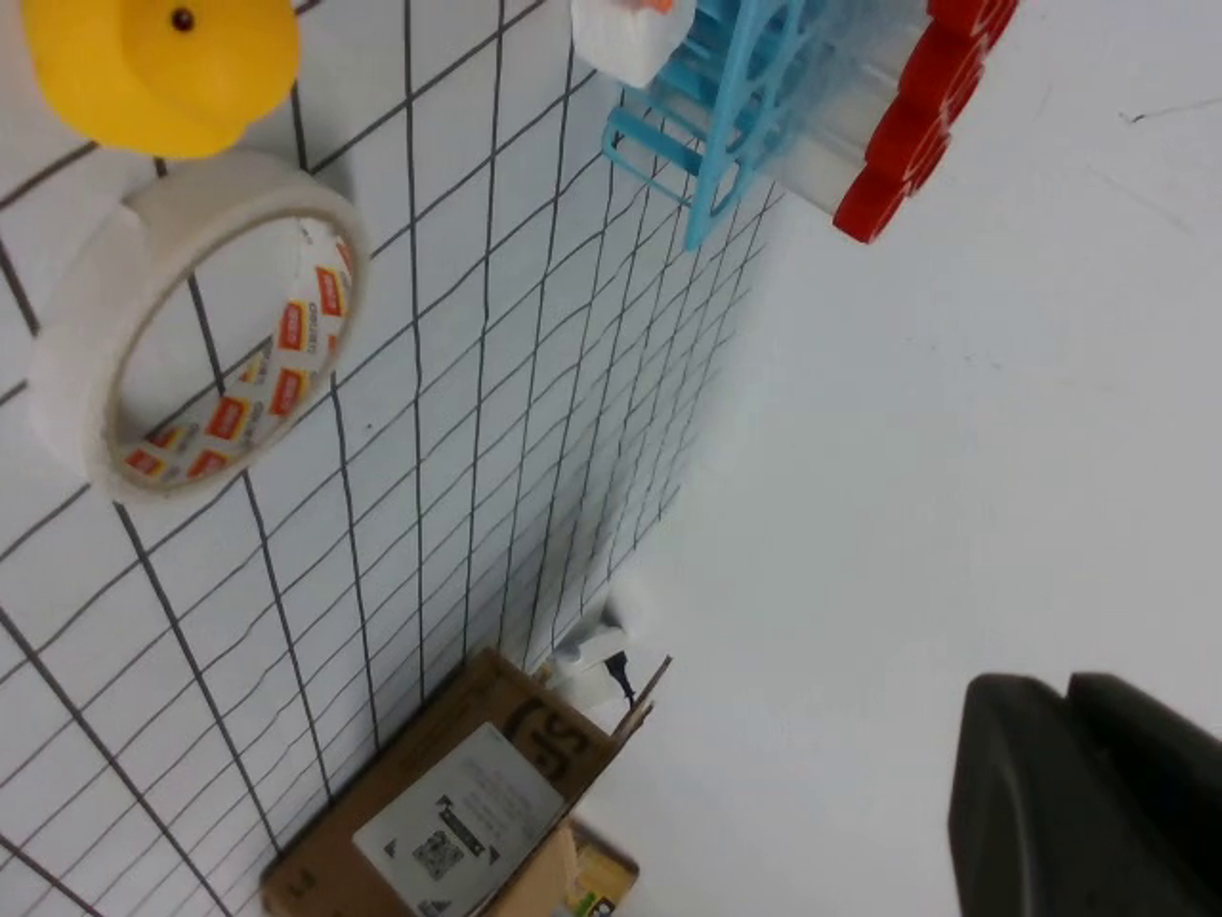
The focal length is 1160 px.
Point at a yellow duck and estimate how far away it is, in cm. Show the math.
Location: (159, 77)
Opposite edges: (39, 79), (293, 79)
Apparent size = 293 − 39 = 254 px
Actual size ≈ 4.5 cm
Distance from the camera = focal length × actual size / apparent size = 1160 × 4.5 / 254 = 20.6 cm
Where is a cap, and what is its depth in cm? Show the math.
Location: (871, 201)
Opposite edges: (852, 235), (886, 178)
Apparent size = √((886 − 852)² + (235 − 178)²) = 66 px
Actual size ≈ 2.4 cm
Distance from the camera = focal length × actual size / apparent size = 1160 × 2.4 / 66 = 42.2 cm
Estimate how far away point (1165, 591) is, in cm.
80.7
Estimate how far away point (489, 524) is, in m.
0.646
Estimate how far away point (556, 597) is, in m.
0.937
